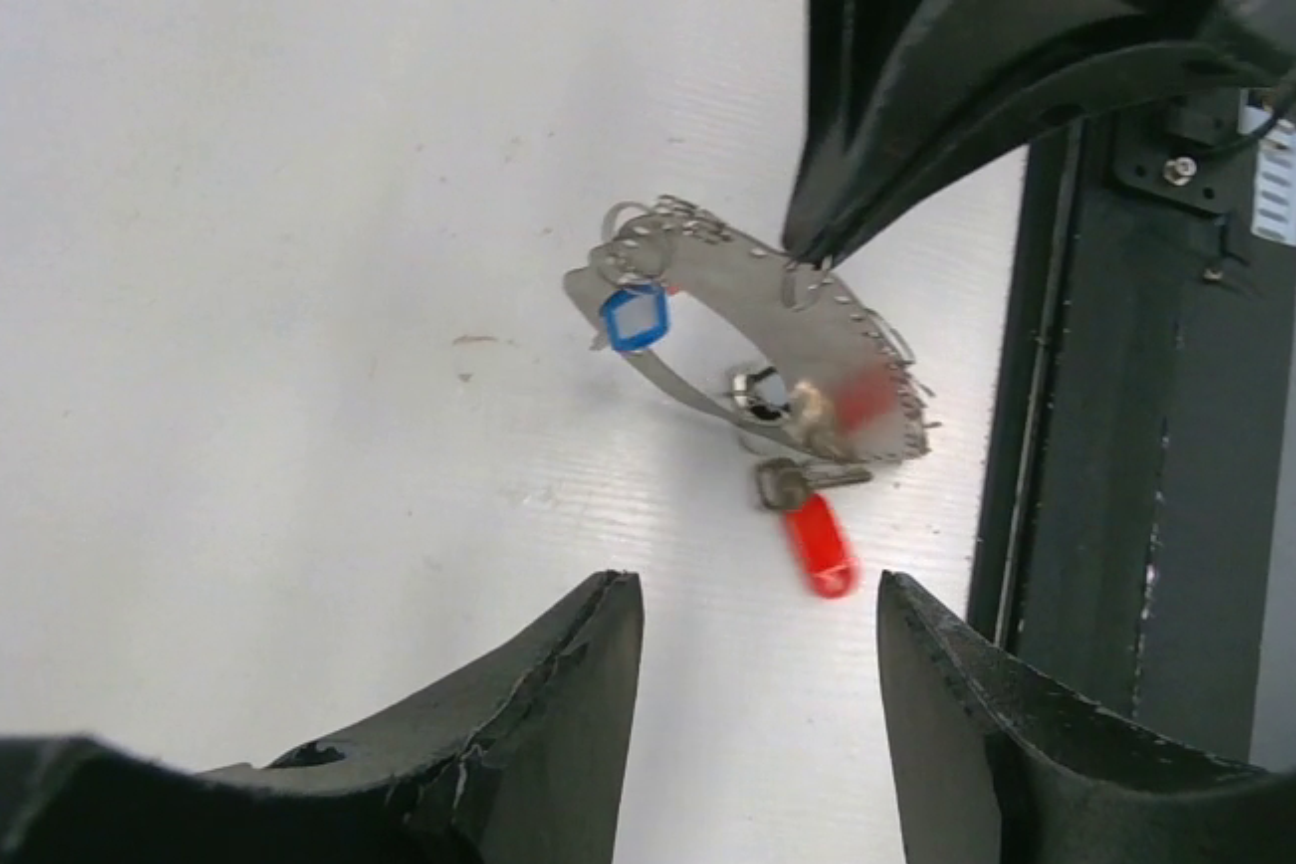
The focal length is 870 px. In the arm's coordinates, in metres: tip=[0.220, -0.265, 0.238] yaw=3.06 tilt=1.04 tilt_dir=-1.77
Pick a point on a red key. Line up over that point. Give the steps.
Red key: pixel (809, 522)
Where the gripper would land: (658, 605)
Gap right in the image ~ 0.063 m
Gap up in the image ~ 0.035 m
Image right, in the arm's axes = (cos(yaw), sin(yaw)) = (cos(3.06), sin(3.06)) = (-0.997, 0.082)
Image up, in the arm's axes = (-sin(yaw), cos(yaw)) = (-0.082, -0.997)
Move = gap right * image right + gap up * image up = 0.063 * (-0.997, 0.082) + 0.035 * (-0.082, -0.997) = (-0.066, -0.030) m
Target = tip + move = (0.220, -0.265) + (-0.066, -0.030) = (0.154, -0.295) m
Length of the move = sqrt((-0.066)**2 + (-0.030)**2) = 0.072 m
Lined up to begin with (within 0.02 m)? 0.072 >= 0.02, so no
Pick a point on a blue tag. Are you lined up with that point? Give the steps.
Blue tag: pixel (634, 309)
Where the gripper would land: (658, 605)
Gap right in the image ~ -0.018 m
Gap up in the image ~ 0.090 m
Image right, in the arm's axes = (cos(yaw), sin(yaw)) = (cos(3.06), sin(3.06)) = (-0.997, 0.082)
Image up, in the arm's axes = (-sin(yaw), cos(yaw)) = (-0.082, -0.997)
Move = gap right * image right + gap up * image up = -0.018 * (-0.997, 0.082) + 0.090 * (-0.082, -0.997) = (0.011, -0.091) m
Target = tip + move = (0.220, -0.265) + (0.011, -0.091) = (0.231, -0.356) m
Length of the move = sqrt(0.011**2 + (-0.091)**2) = 0.092 m
Lined up (within 0.02 m)? 0.092 >= 0.02, so no
